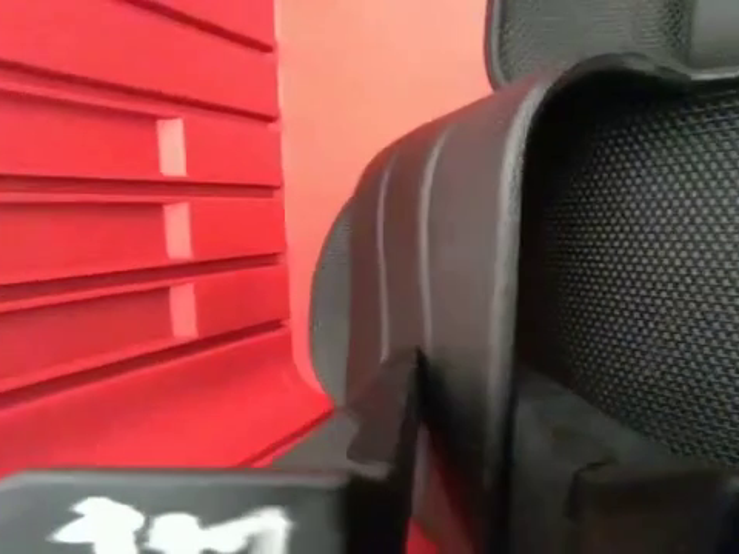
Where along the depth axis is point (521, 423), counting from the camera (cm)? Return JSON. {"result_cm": 7.5}
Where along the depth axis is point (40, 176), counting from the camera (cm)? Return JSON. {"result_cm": 15.2}
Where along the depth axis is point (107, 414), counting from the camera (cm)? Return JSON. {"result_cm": 15.9}
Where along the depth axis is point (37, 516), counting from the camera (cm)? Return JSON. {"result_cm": 3.6}
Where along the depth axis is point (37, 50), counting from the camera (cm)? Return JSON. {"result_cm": 15.1}
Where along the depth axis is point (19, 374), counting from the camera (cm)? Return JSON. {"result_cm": 14.2}
